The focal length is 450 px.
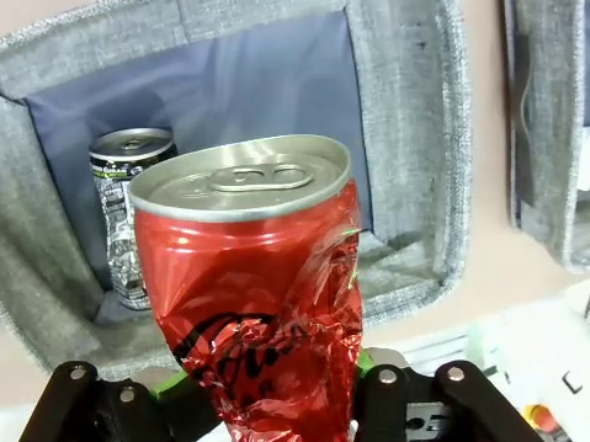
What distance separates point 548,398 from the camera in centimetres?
49.1

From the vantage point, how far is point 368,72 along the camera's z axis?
0.891 ft

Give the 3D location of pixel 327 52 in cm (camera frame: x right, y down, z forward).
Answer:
(2.1, -10.5, 26.5)

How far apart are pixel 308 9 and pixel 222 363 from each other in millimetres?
221

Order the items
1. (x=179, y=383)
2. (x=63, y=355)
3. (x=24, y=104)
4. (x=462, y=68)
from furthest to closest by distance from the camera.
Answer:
(x=63, y=355) > (x=24, y=104) > (x=462, y=68) > (x=179, y=383)

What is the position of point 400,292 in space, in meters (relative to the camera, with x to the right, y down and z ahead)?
(0.070, 0.047, 0.287)

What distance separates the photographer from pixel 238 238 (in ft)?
0.289

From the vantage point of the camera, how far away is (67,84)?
0.244m

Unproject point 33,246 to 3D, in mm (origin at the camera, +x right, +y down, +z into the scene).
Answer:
(-175, 18, 265)

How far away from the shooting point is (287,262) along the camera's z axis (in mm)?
93

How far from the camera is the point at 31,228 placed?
26.4 cm

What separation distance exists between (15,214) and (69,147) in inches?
2.32

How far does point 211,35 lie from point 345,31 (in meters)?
0.083

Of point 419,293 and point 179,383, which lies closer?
point 179,383

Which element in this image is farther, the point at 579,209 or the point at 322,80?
the point at 579,209

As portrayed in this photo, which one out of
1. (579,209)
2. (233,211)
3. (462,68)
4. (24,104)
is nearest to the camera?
(233,211)

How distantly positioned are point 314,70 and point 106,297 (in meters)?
0.222

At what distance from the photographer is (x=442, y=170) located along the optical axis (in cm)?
26.2

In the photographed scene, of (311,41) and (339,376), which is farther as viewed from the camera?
(311,41)

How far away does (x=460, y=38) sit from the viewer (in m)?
0.200

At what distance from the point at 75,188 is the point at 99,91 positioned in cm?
6.9

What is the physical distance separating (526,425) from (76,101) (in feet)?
0.917

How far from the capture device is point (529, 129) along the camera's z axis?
0.287 m
